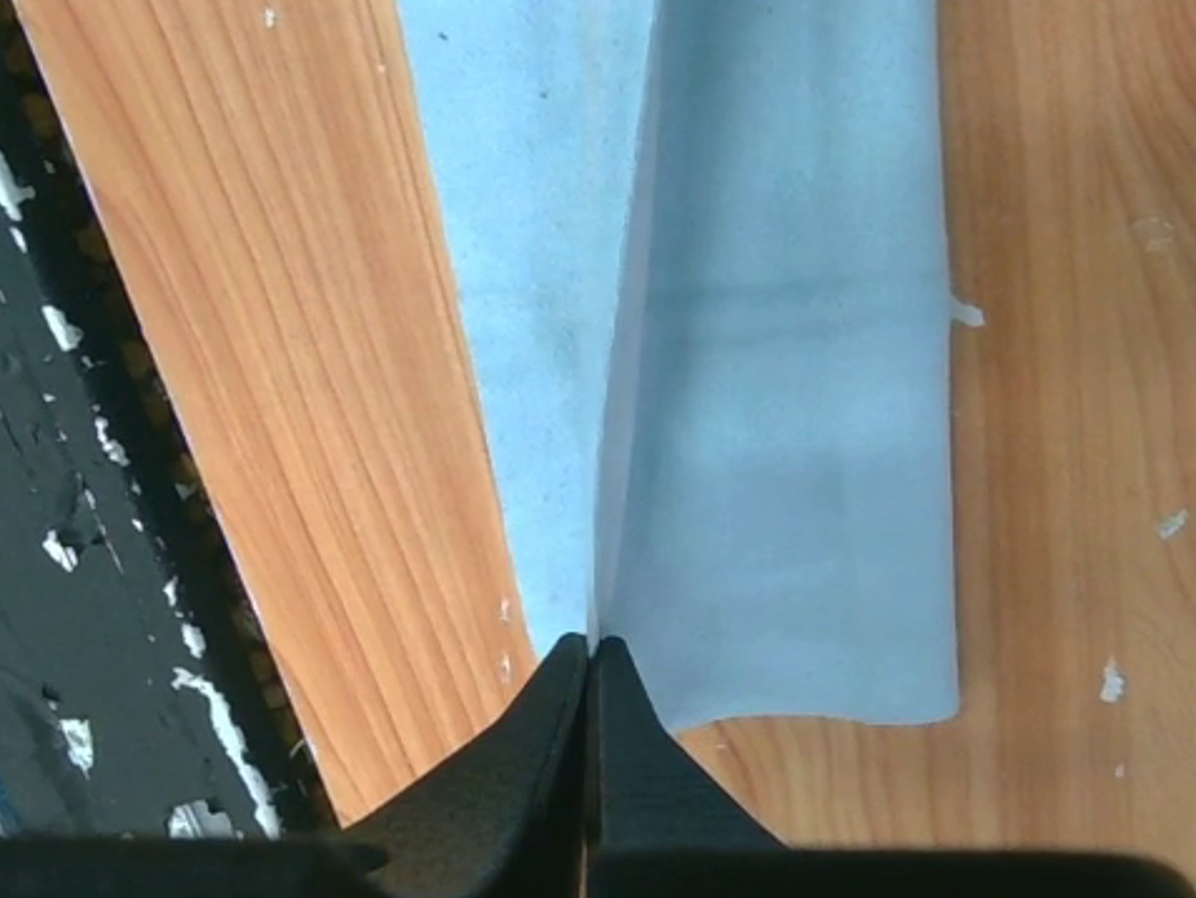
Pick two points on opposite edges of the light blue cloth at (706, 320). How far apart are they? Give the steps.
True size ≈ 6.7 cm
Edges: (466, 332), (949, 309)
Size in pixels = √((949 − 466)² + (332 − 309)²) = 484 px
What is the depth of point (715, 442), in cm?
15.1
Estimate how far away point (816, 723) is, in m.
0.172
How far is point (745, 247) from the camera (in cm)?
14.0
